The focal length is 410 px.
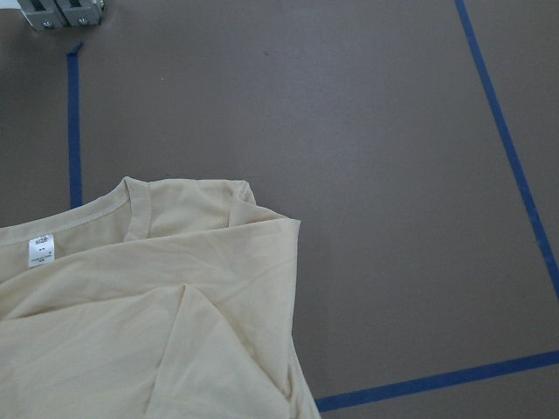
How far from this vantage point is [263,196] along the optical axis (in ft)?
1.179

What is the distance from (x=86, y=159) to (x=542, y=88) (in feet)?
1.455

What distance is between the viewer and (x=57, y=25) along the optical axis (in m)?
0.389

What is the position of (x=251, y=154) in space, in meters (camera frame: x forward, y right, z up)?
(0.369, -0.026, 0.053)

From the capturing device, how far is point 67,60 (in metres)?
0.388

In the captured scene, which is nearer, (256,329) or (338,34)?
(256,329)

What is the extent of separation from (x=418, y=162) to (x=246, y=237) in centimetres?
17.2

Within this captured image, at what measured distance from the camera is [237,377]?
314 millimetres

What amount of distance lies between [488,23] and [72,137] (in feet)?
1.414

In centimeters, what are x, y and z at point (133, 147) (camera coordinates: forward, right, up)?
(36.6, -13.2, 5.8)

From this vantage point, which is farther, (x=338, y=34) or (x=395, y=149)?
(x=338, y=34)

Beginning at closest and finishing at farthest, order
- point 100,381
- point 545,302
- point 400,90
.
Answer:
point 100,381, point 545,302, point 400,90

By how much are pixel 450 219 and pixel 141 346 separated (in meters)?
0.280

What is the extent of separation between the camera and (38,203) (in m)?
0.348

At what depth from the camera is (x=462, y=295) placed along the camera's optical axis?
1.115 feet

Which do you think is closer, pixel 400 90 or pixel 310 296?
pixel 310 296

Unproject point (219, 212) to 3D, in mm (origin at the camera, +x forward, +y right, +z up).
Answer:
(353, -52, -1)

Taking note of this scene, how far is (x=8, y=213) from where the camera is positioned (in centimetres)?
34.4

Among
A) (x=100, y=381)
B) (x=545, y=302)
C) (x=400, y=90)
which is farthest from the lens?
(x=400, y=90)

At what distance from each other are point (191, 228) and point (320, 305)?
0.413ft

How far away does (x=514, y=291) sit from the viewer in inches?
13.50

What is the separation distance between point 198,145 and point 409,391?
0.890 ft

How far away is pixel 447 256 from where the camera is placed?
349mm
